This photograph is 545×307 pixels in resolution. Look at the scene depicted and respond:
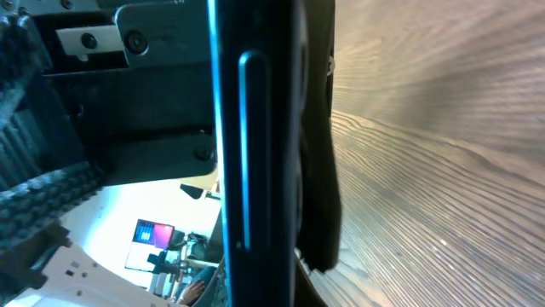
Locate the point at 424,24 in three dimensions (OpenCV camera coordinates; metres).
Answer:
(0.184, -0.153, 0.328)

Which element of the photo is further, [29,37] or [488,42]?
[488,42]

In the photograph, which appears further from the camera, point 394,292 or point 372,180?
point 372,180

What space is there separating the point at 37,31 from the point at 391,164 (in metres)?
0.316

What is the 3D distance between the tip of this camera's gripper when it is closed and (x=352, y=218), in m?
0.286

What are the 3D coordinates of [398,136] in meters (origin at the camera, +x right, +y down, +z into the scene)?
(0.148, -0.019, 0.317)

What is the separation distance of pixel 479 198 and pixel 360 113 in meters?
0.219

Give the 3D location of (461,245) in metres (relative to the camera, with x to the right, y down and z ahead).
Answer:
(0.150, 0.072, 0.214)

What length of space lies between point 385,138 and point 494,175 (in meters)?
0.140

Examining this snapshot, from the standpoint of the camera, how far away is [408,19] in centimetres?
36.2

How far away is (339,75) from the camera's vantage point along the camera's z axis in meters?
0.519

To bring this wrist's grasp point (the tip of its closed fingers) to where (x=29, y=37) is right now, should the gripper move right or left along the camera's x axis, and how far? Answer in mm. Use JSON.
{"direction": "left", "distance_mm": 79}

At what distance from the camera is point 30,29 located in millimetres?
90

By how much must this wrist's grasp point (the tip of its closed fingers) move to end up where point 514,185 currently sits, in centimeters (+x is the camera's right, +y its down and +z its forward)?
(17.1, -1.2, 9.6)

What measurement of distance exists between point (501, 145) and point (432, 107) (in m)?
0.086

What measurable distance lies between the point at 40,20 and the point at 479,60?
12.09 inches

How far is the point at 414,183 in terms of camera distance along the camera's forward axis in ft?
0.903

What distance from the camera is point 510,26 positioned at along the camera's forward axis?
0.744 feet

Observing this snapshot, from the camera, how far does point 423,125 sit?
28.6cm

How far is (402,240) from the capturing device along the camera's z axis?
269 mm

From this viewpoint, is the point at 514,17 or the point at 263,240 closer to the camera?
the point at 263,240

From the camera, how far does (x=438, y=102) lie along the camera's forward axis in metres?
0.275

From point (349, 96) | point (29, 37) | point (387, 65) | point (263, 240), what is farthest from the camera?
point (349, 96)

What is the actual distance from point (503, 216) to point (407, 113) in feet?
0.492

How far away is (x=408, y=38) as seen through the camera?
35.0 centimetres

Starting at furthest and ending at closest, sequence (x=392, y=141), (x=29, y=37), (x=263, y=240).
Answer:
(x=392, y=141), (x=29, y=37), (x=263, y=240)

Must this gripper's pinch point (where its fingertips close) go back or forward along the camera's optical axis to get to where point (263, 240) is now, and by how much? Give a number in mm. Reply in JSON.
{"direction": "back", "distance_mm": 40}
